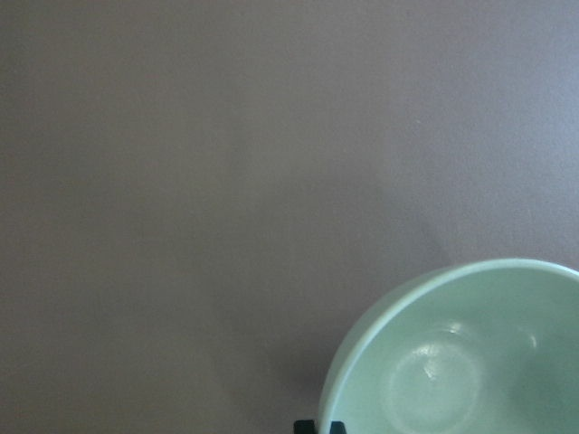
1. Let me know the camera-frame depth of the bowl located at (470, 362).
19.6 centimetres or so.
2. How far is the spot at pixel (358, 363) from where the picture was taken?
Estimated at 18.7 centimetres.
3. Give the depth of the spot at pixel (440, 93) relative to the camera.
I'd say 22.9 centimetres.
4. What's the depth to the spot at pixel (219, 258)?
Maybe 20.7 centimetres.
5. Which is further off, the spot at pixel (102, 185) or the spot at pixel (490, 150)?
The spot at pixel (490, 150) sits farther back.
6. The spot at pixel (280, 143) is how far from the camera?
Roughly 21.2 centimetres.
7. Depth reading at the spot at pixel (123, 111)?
It's roughly 19.7 centimetres from the lens.
